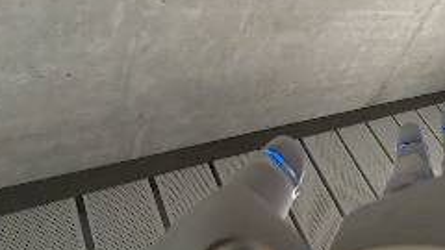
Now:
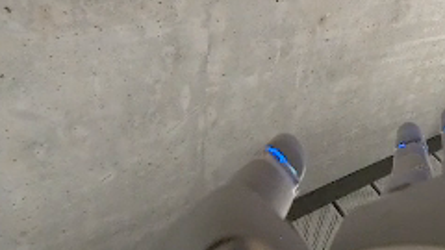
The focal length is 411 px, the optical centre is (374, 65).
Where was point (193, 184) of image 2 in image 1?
[115, 105]
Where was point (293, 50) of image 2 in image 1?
out of view
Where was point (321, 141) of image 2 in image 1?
[256, 89]
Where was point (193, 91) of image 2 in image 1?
[128, 11]
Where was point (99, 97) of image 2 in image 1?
out of view
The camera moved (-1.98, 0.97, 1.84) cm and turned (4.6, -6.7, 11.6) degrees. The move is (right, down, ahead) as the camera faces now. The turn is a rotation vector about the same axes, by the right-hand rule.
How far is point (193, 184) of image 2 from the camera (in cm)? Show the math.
In image 1: (115, 105)
Lens distortion: small, but non-square pixels can throw off triangulation
Estimated depth ~ 121.9 cm
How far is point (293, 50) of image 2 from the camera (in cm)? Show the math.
In image 1: out of view, so can't triangulate
Estimated depth ~ 121.8 cm
